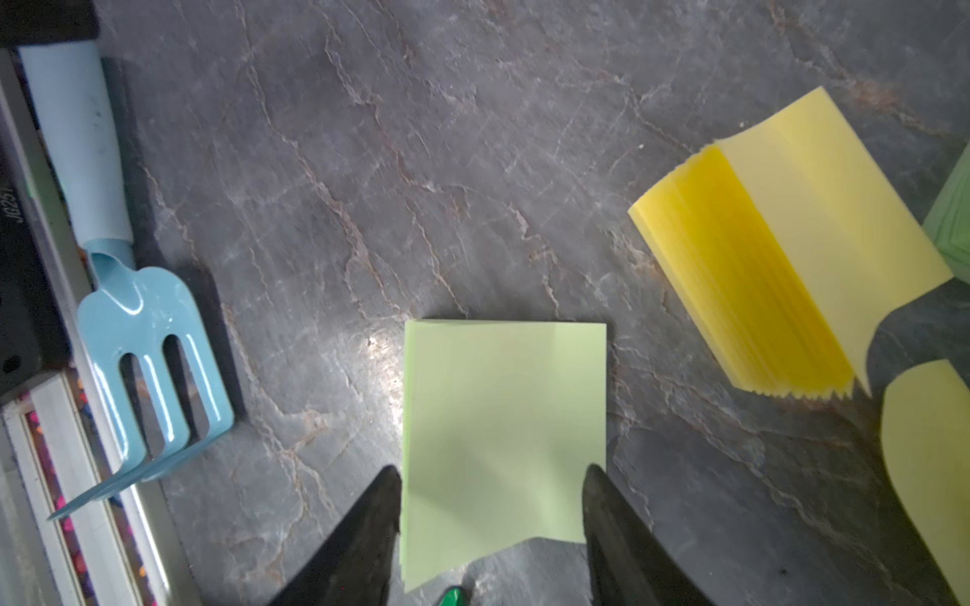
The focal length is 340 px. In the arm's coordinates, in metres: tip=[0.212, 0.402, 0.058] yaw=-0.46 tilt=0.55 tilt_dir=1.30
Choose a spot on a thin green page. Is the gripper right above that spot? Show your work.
Thin green page: at (470, 465)
Spot straight below the gripper: (497, 452)
Error right in the image ≈ -0.009 m
Error up in the image ≈ -0.003 m
Image right, in the arm's axes = (cos(yaw), sin(yaw)) = (cos(-0.46), sin(-0.46)) = (0.896, -0.444)
Image up, in the arm's axes = (-sin(yaw), cos(yaw)) = (0.444, 0.896)
Move = error right × image right + error up × image up = -0.009 × (0.896, -0.444) + (-0.003) × (0.444, 0.896) = (-0.009, 0.001) m
Goal = tip + move = (0.212, 0.402) + (-0.009, 0.001) = (0.203, 0.403) m
Length of the move = √((-0.009)² + 0.001²) = 0.009 m
Lined up (within 0.02 m)? 0.009 < 0.02, so yes
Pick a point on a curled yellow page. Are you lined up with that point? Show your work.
Curled yellow page: at (803, 196)
Spot straight below the gripper: (497, 452)
Error right in the image ≈ 0.110 m
Error up in the image ≈ 0.087 m
Image right, in the arm's axes = (cos(yaw), sin(yaw)) = (cos(-0.46), sin(-0.46)) = (0.896, -0.444)
Image up, in the arm's axes = (-sin(yaw), cos(yaw)) = (0.444, 0.896)
Move = error right × image right + error up × image up = 0.110 × (0.896, -0.444) + 0.087 × (0.444, 0.896) = (0.137, 0.029) m
Goal = tip + move = (0.212, 0.402) + (0.137, 0.029) = (0.349, 0.431) m
Length of the move = √(0.137² + 0.029²) = 0.140 m
Lined up (within 0.02 m)? 0.140 ≥ 0.02, so no
